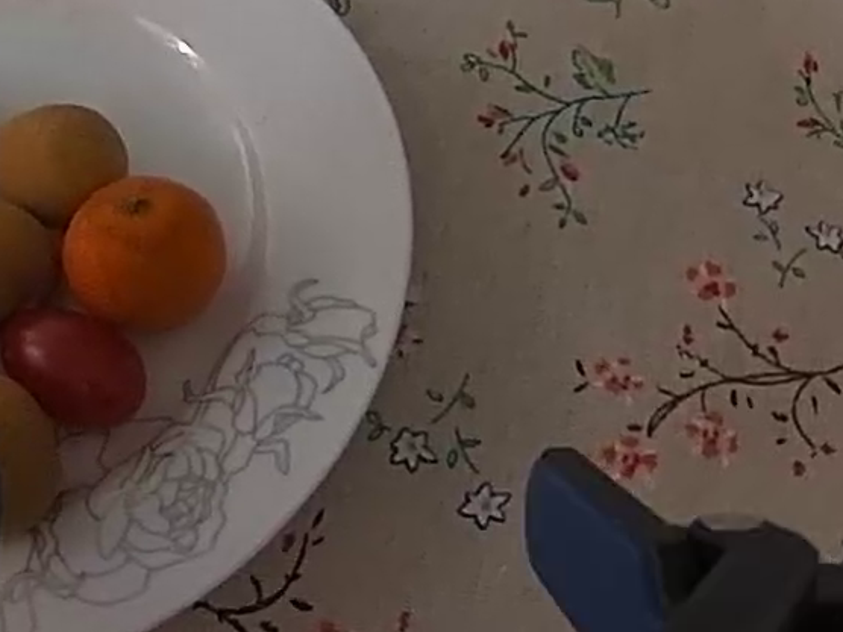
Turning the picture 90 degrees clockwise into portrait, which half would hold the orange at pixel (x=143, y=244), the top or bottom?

Top.

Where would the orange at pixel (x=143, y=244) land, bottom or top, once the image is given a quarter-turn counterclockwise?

Bottom.

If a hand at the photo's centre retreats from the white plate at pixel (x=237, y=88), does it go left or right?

Right.

